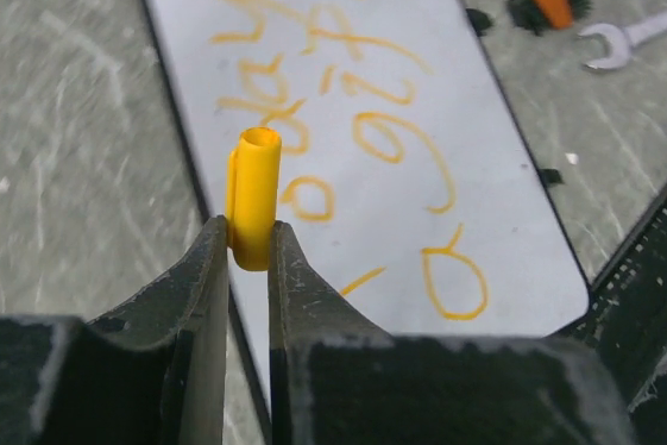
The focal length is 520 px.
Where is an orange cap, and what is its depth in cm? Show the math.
Pixel: (255, 196)
Edges: (243, 269), (257, 127)
Size in the image = sqrt((257 - 243)^2 + (269 - 127)^2) = 143 px
True size ≈ 4.0 cm
Depth = focal length * true size / size in the image = 520 * 4.0 / 143 = 14.5 cm
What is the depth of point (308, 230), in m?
0.282
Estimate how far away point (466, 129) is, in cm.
38.8
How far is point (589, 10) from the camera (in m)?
0.474
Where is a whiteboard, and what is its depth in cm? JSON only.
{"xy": [486, 182], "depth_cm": 37.7}
